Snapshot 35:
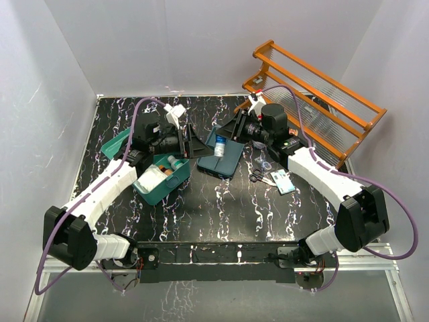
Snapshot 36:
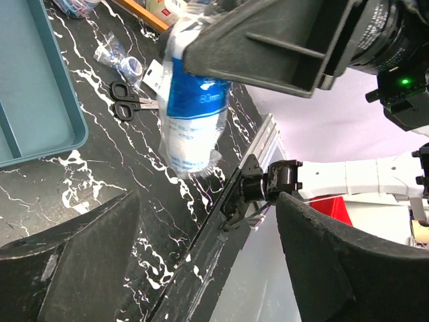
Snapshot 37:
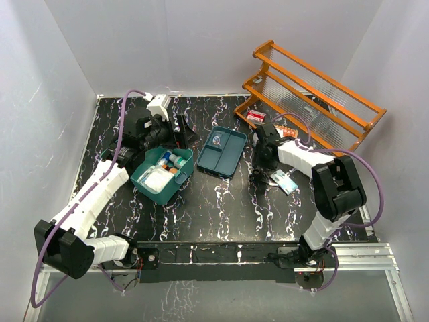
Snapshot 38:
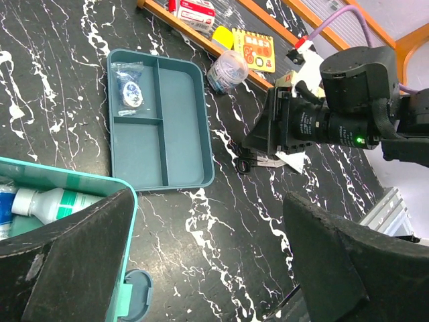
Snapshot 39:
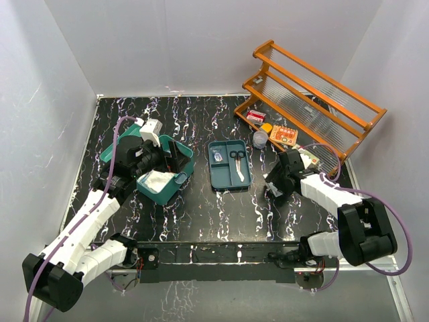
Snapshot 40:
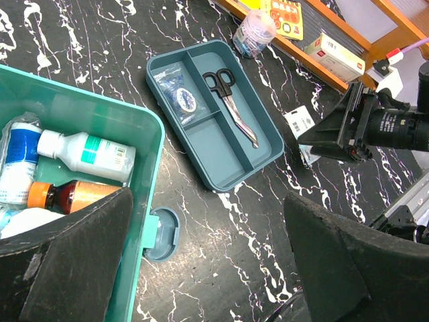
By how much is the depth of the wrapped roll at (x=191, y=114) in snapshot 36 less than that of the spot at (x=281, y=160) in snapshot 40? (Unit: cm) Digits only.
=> 31.0
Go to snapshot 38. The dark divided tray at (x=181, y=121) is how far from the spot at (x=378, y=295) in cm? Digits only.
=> 40.3
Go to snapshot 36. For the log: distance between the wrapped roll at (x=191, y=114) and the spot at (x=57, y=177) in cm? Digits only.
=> 24.5
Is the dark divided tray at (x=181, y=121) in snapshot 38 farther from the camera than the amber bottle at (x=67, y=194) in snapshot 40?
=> yes
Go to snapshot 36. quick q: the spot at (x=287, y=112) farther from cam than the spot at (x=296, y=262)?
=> yes
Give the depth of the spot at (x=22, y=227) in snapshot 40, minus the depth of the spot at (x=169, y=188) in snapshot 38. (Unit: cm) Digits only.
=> -15.6
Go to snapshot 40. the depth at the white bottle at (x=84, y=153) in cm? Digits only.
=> 28.4
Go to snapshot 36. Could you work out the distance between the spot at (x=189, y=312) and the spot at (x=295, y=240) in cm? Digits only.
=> 40.4
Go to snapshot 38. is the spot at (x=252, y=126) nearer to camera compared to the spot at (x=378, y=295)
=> no
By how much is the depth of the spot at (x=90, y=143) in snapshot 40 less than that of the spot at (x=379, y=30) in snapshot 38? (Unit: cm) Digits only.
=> 24.1
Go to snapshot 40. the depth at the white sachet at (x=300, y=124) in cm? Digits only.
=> 49.5
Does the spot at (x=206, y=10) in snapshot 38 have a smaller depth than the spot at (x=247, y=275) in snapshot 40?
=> no
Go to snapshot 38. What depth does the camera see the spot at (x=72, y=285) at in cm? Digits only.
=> 8.5
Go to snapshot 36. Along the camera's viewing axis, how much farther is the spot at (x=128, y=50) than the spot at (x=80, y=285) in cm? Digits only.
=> 34.4
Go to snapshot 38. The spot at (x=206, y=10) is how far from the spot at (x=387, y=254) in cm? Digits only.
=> 51.2
